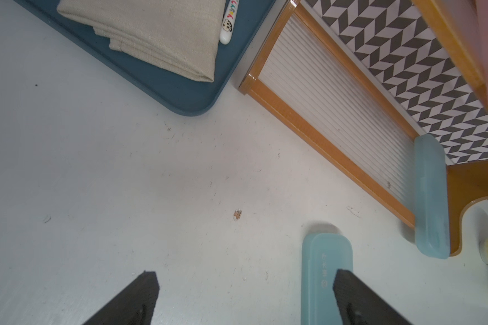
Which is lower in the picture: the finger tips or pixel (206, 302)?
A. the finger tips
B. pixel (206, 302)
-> B
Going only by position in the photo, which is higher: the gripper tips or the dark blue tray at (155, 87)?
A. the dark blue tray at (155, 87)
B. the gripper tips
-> A
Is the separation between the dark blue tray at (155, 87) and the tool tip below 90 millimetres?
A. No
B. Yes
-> A
